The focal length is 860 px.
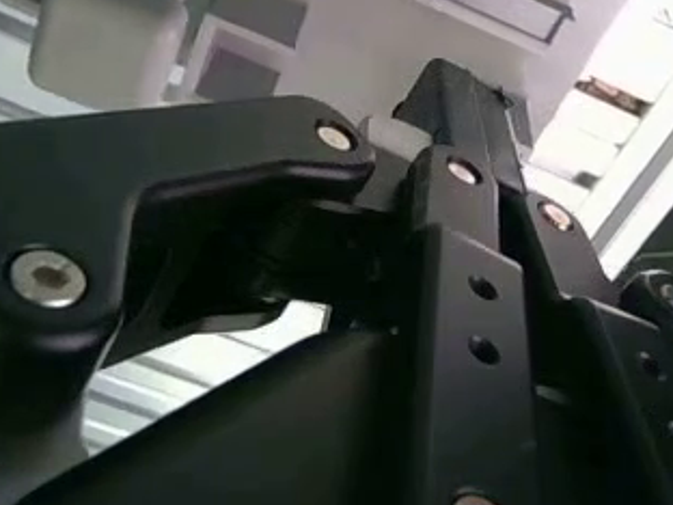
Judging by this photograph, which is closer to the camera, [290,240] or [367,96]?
[290,240]

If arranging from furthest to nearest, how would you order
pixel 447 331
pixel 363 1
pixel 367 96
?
pixel 367 96 → pixel 363 1 → pixel 447 331

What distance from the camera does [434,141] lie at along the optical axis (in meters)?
0.139

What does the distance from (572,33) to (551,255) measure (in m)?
0.222

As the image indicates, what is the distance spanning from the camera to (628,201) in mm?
370

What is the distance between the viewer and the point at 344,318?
0.116 meters

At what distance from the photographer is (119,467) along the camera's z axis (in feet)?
0.224

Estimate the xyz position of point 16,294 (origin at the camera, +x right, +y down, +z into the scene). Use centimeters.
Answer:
(-2.6, 0.3, 7.3)

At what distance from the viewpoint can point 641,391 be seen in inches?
3.55

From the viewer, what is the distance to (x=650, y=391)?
91 millimetres

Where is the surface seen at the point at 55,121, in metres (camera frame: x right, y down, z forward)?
(-0.030, -0.014, 0.093)

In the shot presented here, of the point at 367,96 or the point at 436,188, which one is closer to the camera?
the point at 436,188

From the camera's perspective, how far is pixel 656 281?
0.405 ft

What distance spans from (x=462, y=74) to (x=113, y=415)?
0.374 m

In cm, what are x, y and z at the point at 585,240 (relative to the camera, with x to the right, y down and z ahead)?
(3.8, -0.2, 12.8)

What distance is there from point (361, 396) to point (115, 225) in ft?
0.095

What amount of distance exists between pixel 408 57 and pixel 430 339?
25.9cm

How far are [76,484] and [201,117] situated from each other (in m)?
0.053

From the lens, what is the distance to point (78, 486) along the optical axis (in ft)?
0.215

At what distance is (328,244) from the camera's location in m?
0.115

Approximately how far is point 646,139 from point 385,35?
120mm

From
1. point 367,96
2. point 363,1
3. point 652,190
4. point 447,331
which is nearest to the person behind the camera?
point 447,331

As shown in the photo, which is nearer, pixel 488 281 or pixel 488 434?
pixel 488 434
